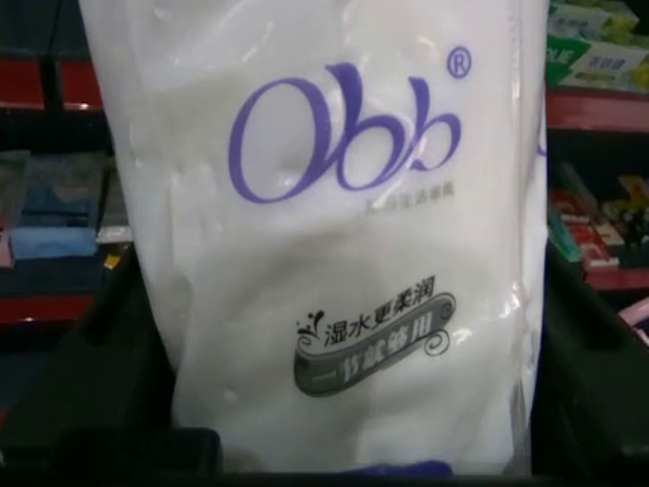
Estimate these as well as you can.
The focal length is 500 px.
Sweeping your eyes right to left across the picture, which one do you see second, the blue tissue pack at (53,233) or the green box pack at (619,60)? the blue tissue pack
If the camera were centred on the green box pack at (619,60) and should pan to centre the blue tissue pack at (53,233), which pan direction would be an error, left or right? right
